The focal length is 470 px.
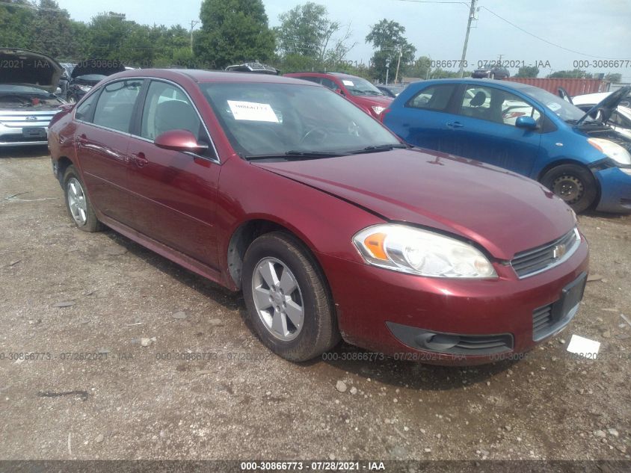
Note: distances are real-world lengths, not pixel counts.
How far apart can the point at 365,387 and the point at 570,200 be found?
14.3 feet

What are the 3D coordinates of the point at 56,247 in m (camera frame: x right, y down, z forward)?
(-2.37, 0.10, 4.33)

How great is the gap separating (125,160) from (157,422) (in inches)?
82.9

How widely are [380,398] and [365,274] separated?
717 millimetres

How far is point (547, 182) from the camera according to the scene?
573cm

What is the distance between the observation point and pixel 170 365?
2.65 m

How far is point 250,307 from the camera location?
2.84 meters

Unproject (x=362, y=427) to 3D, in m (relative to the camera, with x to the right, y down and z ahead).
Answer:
(0.22, 0.90, 2.21)

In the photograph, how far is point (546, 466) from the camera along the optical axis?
79.9 inches

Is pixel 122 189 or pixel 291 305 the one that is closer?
pixel 291 305

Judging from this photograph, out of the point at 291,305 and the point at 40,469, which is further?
the point at 291,305

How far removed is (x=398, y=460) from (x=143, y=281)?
8.07 feet

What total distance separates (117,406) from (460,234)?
184cm

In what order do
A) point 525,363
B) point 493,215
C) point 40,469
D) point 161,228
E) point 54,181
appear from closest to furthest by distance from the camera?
point 40,469 < point 493,215 < point 525,363 < point 161,228 < point 54,181

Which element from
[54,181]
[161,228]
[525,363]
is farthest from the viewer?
[54,181]

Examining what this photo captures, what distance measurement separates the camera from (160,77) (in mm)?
3544

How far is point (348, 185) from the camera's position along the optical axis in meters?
2.45

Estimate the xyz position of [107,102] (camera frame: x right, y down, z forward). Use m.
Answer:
(-1.82, -1.17, 4.13)

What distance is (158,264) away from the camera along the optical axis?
159 inches

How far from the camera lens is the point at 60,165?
4.81 m

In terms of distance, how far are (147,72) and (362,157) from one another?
198 cm

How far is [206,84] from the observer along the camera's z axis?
10.5ft

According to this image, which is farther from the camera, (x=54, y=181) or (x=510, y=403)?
(x=54, y=181)
